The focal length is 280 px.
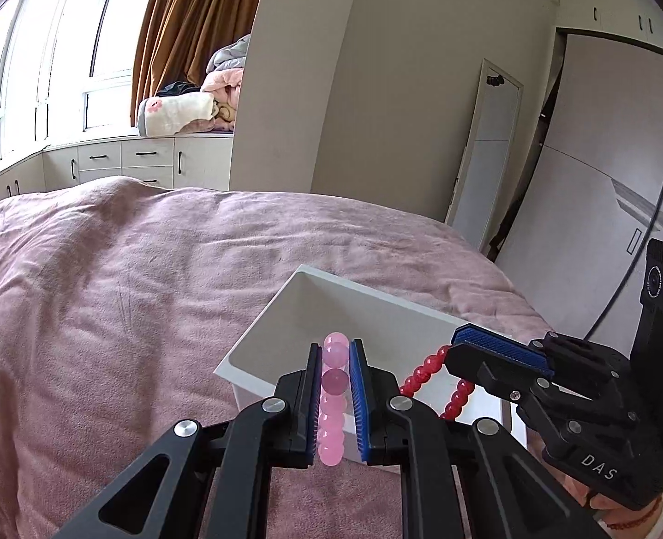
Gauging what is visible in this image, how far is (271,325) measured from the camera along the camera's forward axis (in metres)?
0.294

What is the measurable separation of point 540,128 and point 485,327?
175.9cm

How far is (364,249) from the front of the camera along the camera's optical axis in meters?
0.581

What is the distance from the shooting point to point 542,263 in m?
1.421

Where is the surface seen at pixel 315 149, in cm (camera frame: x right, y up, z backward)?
(-7.1, 53.4, -118.2)

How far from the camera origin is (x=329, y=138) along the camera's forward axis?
3.969 ft

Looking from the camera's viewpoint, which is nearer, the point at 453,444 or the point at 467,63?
the point at 453,444

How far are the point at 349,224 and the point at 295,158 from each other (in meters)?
0.690

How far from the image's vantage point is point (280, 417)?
0.243 feet

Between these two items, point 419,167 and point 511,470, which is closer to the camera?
point 511,470

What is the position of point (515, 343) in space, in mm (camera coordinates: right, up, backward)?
(95, -37, -120)

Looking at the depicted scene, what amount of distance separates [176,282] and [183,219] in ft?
0.695

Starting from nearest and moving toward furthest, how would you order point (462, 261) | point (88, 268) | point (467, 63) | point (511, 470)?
point (511, 470), point (88, 268), point (462, 261), point (467, 63)

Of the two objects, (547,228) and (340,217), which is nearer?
(340,217)

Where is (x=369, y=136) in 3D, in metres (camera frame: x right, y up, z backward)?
(0.183, 0.636, -1.250)

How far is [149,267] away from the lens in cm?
39.2

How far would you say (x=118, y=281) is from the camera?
1.126 ft

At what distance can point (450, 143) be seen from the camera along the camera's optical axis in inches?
53.42

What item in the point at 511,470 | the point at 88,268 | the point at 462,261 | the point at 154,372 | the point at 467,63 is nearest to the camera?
the point at 511,470

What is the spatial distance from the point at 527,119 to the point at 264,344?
201.0 centimetres

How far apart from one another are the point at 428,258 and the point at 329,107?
2.918 ft

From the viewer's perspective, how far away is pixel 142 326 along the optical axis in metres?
0.303

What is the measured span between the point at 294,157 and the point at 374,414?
49.22 inches
